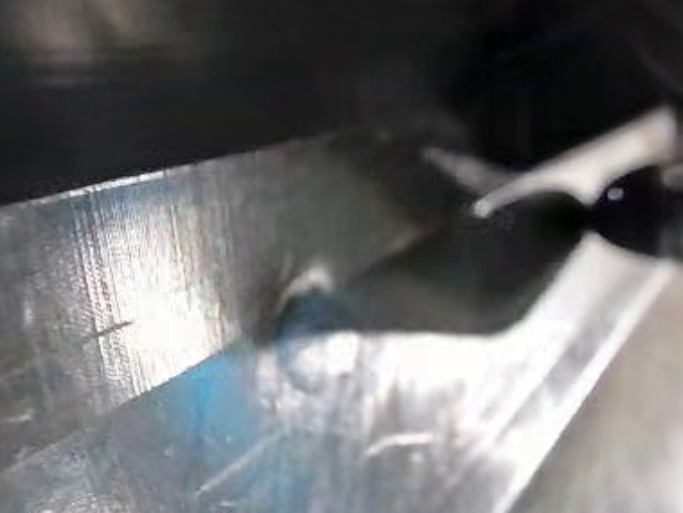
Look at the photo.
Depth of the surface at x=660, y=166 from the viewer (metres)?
0.109 m.
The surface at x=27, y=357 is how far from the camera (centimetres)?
8.8 cm.
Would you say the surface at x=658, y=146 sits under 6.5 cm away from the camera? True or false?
False.
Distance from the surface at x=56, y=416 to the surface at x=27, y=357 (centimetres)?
1.1 cm.
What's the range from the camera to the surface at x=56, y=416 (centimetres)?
9.0 cm.
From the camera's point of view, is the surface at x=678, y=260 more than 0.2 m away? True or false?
False.
